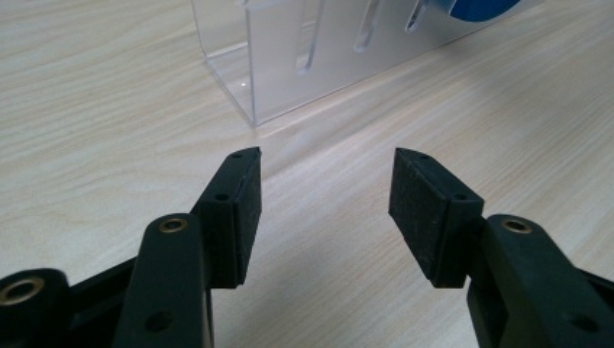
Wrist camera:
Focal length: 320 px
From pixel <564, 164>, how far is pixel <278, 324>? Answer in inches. 7.1 inches
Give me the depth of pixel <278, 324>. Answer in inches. 4.8 inches
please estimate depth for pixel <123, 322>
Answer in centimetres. 4.8 centimetres
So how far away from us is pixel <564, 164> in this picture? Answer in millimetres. 179 millimetres
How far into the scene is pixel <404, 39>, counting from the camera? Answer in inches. 7.5 inches
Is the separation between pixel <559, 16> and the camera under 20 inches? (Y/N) Y
